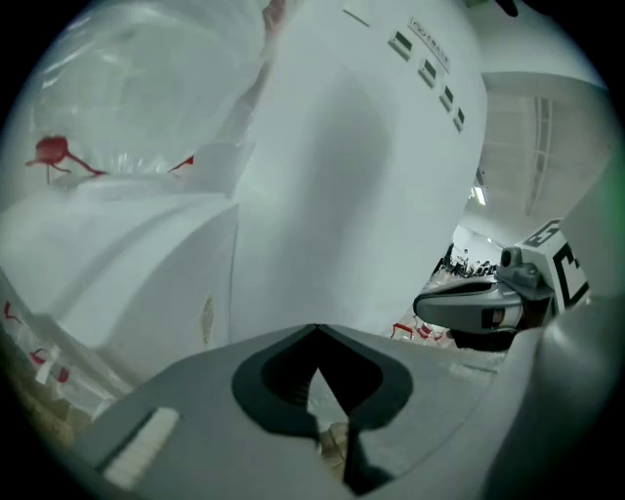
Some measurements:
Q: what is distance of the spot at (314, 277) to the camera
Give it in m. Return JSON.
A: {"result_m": 0.412}
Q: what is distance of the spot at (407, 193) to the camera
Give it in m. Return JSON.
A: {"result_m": 0.389}
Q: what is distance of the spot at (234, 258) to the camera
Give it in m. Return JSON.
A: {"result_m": 0.307}
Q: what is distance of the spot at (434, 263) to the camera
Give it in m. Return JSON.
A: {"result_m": 0.668}
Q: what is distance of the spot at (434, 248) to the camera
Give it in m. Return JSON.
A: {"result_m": 0.597}
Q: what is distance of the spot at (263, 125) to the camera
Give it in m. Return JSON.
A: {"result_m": 0.210}
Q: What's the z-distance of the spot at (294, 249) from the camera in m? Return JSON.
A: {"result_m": 0.348}
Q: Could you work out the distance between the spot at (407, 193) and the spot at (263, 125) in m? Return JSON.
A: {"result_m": 0.420}
